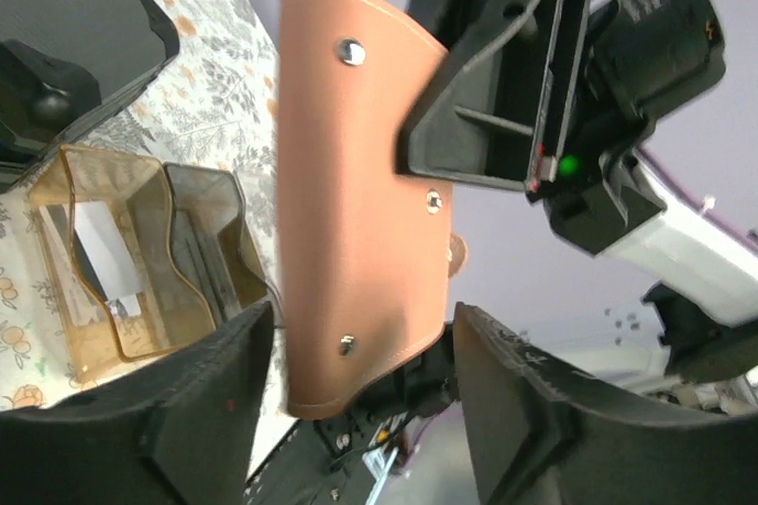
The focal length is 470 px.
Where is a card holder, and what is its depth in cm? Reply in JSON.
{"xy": [138, 218], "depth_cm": 41.8}
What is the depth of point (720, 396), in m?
0.848
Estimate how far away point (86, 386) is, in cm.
33.4
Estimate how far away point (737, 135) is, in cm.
61.5
